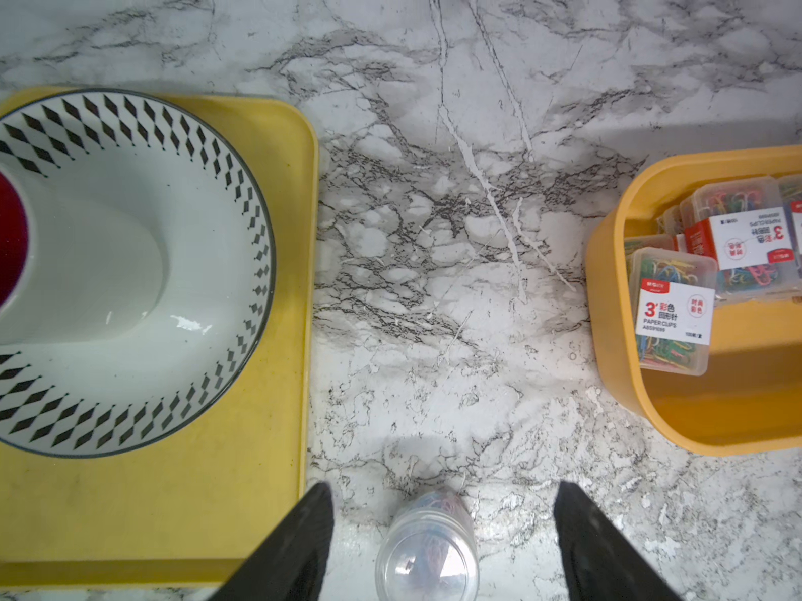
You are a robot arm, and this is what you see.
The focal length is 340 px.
Measured only along the gripper's pointing direction, how far away from the fingertips is the white cup? (in millimeters) A rough figure will do. Leave out the unit. Answer: 94
Gripper needs to face the white cup. What's the shift across and up/down? (in millimeters) A rough figure will do. Leave out the unit. Use signs: + is right and down. Answer: [-180, -17]
